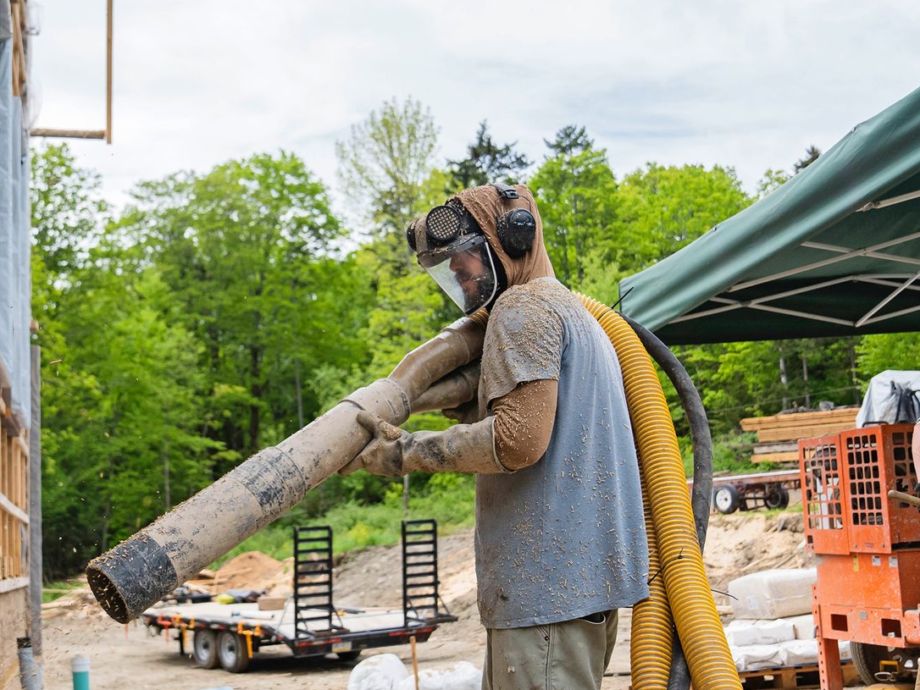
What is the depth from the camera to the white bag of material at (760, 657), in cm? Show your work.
Opposite edges: (733, 659), (784, 655)
True span across the view: about 36.5 cm
Apparent span = sqrt((784 - 733)^2 + (659 - 655)^2) = 51 px
Focal length: about 1110 px
Depth = focal length * true span / apparent span = 1110 * 36.5 / 51 = 794.4 cm
